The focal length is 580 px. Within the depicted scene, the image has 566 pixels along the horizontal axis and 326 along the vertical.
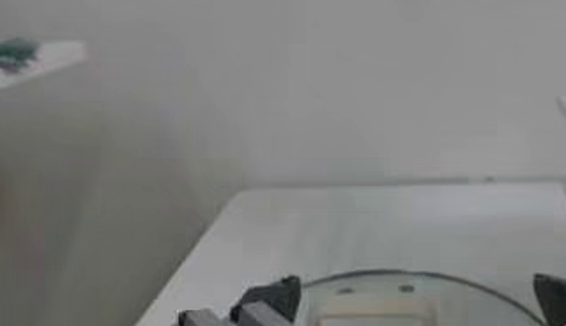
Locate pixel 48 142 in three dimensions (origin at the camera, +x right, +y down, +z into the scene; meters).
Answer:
(-0.297, -0.027, 0.817)

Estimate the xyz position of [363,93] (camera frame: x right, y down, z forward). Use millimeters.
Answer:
(98, -84, 694)

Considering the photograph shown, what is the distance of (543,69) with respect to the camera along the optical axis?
0.633 meters

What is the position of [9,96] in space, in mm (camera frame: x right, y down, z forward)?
(-339, -85, 805)

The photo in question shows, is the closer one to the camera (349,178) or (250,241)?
(250,241)

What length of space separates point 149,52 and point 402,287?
0.433 m

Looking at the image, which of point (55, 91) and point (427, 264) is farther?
point (55, 91)

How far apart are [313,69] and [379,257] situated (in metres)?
0.249

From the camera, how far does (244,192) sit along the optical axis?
76.4cm

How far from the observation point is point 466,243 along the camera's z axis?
1.864 feet

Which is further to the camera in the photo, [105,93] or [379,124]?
[105,93]

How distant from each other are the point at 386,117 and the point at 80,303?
0.528 m

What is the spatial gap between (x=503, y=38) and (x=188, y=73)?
38.0 centimetres

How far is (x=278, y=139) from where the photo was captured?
2.434 ft

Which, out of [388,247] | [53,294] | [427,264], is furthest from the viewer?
[53,294]

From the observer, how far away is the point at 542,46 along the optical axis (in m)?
0.624

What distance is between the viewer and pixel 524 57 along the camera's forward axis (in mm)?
633

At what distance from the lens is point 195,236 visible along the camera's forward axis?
82.1 centimetres

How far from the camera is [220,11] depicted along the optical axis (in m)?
0.700

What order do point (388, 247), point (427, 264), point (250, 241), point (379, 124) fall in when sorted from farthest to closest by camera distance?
1. point (379, 124)
2. point (250, 241)
3. point (388, 247)
4. point (427, 264)

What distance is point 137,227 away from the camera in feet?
2.745

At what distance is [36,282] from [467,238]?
63.7 cm

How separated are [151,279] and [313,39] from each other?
41.5cm
